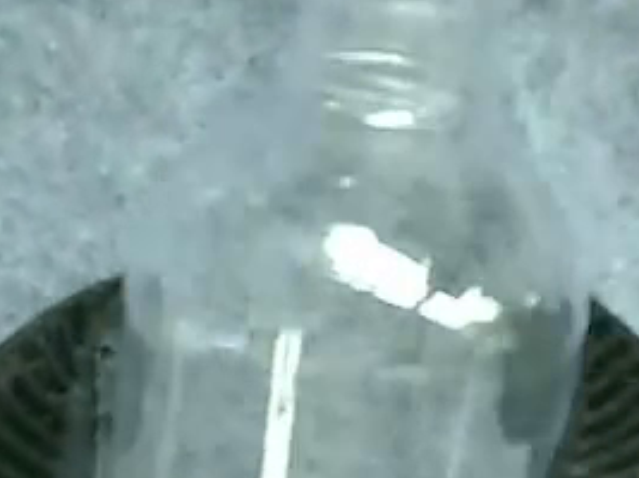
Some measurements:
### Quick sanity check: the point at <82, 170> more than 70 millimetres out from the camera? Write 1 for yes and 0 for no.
1

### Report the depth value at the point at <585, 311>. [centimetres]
12.2 centimetres

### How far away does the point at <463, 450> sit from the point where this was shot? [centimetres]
12.4 centimetres

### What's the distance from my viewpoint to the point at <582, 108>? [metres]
0.118 metres

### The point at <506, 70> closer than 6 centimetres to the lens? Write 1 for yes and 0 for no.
0

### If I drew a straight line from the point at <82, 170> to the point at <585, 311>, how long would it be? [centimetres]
5.7 centimetres

